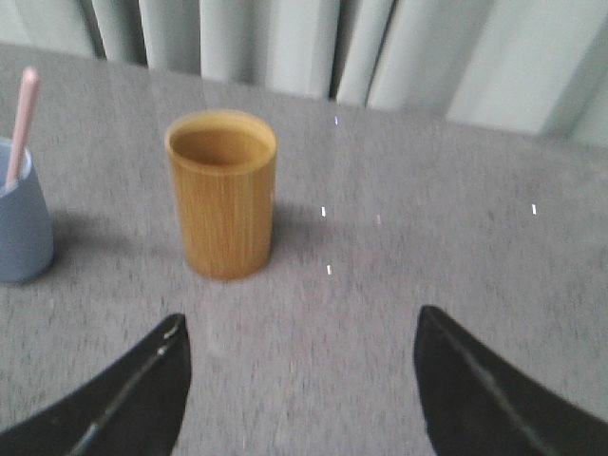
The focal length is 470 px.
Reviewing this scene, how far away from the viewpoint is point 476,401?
0.267 feet

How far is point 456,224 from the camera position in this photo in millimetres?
492

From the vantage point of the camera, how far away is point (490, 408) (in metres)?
0.076

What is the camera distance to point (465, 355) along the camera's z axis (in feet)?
0.291

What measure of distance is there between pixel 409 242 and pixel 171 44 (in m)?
0.445

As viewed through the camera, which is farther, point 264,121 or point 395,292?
point 264,121

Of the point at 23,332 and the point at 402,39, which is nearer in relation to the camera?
the point at 23,332

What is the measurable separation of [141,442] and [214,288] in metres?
0.326

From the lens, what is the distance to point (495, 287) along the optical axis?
1.426 feet

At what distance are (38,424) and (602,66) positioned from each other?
697 mm

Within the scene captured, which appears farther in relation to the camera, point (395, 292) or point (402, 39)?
point (402, 39)

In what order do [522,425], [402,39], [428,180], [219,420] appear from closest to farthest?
[522,425]
[219,420]
[428,180]
[402,39]

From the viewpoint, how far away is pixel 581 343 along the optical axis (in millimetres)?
398

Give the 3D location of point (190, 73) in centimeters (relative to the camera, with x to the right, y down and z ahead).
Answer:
(-16.5, -21.5, 70.4)

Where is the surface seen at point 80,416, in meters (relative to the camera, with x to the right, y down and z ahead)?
(-0.033, 0.030, 0.071)

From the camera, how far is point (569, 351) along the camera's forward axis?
1.282ft

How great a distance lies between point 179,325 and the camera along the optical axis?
10.4 cm

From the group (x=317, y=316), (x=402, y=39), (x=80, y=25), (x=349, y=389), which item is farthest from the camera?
(x=80, y=25)

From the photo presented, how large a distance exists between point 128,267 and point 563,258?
0.417 meters

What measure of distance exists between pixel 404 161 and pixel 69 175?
1.231 feet

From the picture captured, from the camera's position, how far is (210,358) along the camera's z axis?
1.176 ft

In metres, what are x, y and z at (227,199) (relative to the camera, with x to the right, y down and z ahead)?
(-0.053, -0.012, 0.335)

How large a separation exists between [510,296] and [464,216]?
0.348 feet
